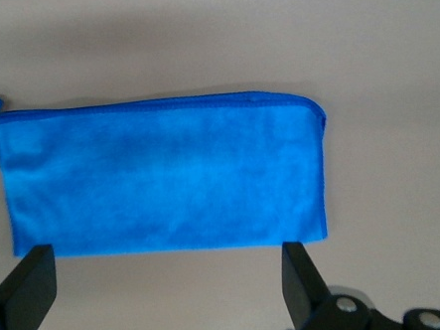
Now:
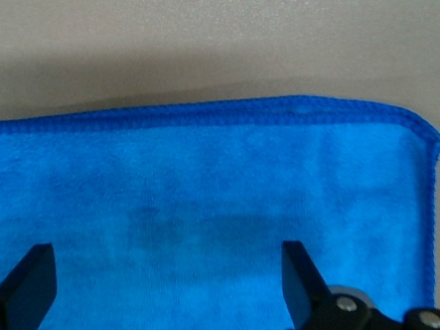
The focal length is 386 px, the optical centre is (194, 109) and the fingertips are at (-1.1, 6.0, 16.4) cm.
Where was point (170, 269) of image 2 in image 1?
[186, 182]
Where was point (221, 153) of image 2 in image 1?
[213, 122]
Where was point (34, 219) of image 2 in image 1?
[114, 156]
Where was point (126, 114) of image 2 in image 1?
[163, 102]
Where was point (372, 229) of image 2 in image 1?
[293, 160]
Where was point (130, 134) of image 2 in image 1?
[165, 112]
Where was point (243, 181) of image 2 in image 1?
[224, 136]
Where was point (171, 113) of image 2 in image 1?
[186, 101]
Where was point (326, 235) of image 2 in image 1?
[267, 163]
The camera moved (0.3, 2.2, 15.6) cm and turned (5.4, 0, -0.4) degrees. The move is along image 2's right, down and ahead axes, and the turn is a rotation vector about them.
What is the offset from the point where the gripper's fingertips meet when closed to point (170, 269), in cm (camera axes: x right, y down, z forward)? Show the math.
In image 1: (186, 182)
Lens distortion: small
With the camera's turn undone = (186, 182) rotated by (-5.4, 0, 0.4) degrees = (185, 220)
Disparity in y = 220 - 269 = -49 px
Pixels from centre = 220 - 109 = 111 px
Depth = (focal length * move down - pixels from centre * move ahead) / disparity = (386 * 2.2 - 111 * 15.6) / (-49) = (849.2 - 1731.6) / (-49) = -882.4 / (-49) = 18.0 cm
Right of the camera = (x - centre x) * depth / focal length = (170 - 194) * 18.0 / 386 = -1.1 cm
Down from the camera = (y - centre y) * depth / focal length = (269 - 109) * 18.0 / 386 = 7.5 cm
Offset = (right, down, depth) - fingertips = (-1.1, 7.5, 18.0) - (-1.1, 6.0, 16.4) = (0.0, 1.5, 1.6) cm
Between the fingers? maybe
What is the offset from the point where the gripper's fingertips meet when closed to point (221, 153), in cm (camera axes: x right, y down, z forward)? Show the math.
In image 1: (213, 122)
Lens distortion: small
With the camera's turn undone = (213, 122) rotated by (-5.4, 0, 0.4) degrees = (213, 159)
Disparity in x = 213 - 221 = -8 px, too small to triangulate
Depth ~ 17.0 cm
Right of the camera = (x - centre x) * depth / focal length = (221 - 194) * 17.0 / 386 = 1.2 cm
Down from the camera = (y - centre y) * depth / focal length = (153 - 109) * 17.0 / 386 = 1.9 cm
Offset = (right, down, depth) - fingertips = (1.2, 1.9, 17.0) - (-1.1, 6.0, 16.4) = (2.3, -4.1, 0.6) cm
Between the fingers? no
